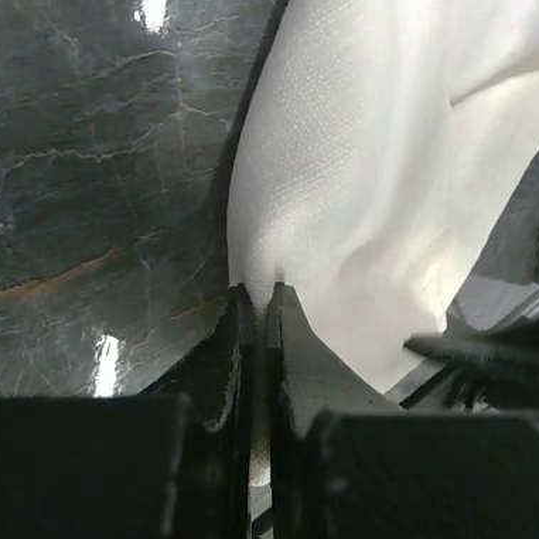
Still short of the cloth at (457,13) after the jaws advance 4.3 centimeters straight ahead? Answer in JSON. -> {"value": true}
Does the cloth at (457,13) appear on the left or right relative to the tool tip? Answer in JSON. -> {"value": "right"}
